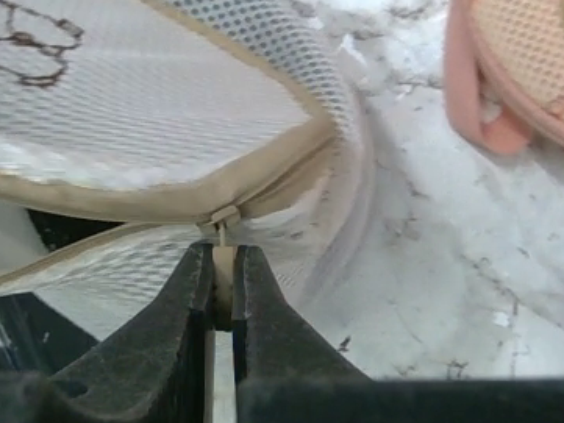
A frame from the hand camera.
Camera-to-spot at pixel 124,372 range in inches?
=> Approximately 3.1 in
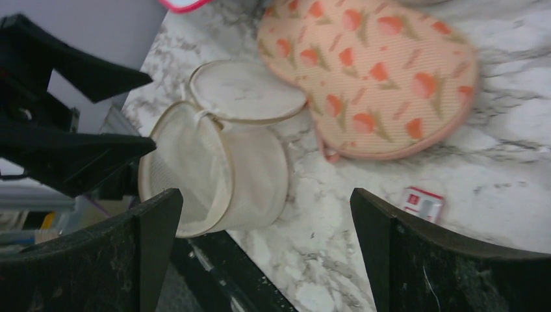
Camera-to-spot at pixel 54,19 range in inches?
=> Approximately 22.1 in
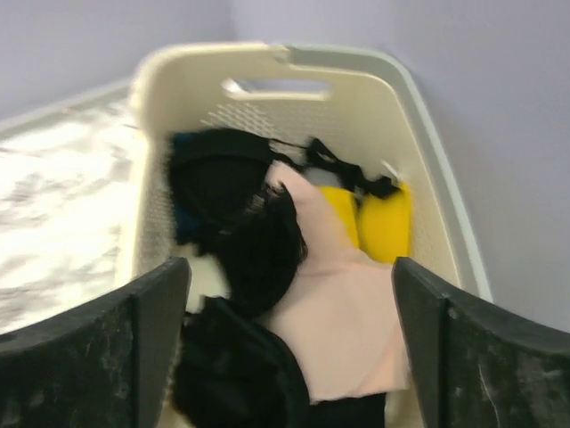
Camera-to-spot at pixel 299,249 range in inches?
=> Approximately 15.0 in
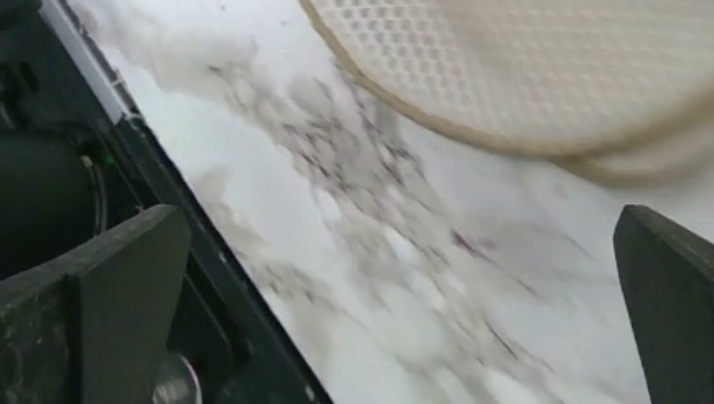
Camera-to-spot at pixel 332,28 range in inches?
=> Approximately 9.0 in
